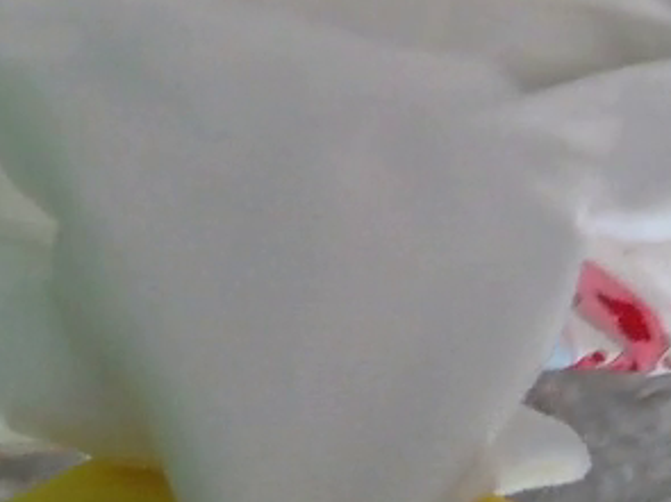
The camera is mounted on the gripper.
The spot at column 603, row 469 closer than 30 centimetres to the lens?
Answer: no
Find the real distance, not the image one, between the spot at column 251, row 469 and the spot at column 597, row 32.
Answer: The distance of the spot at column 251, row 469 from the spot at column 597, row 32 is about 31.1 centimetres.
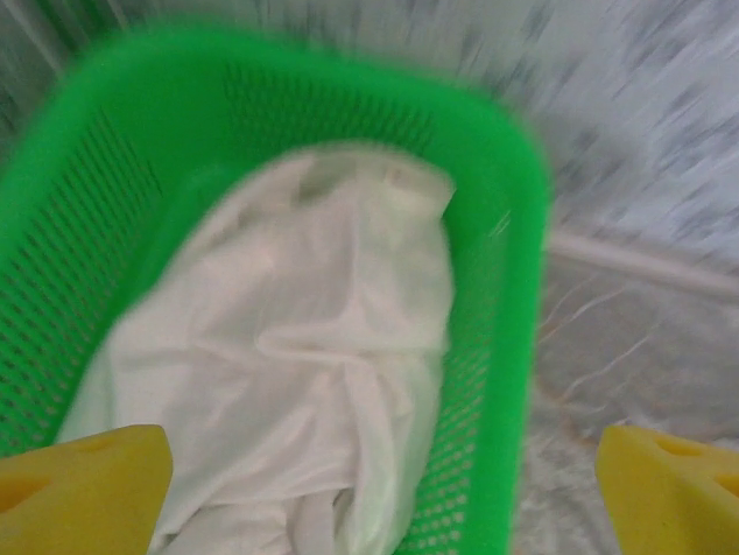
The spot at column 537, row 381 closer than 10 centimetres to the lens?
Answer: no
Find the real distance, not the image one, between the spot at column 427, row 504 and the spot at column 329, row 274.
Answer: The distance of the spot at column 427, row 504 from the spot at column 329, row 274 is about 12.2 centimetres.
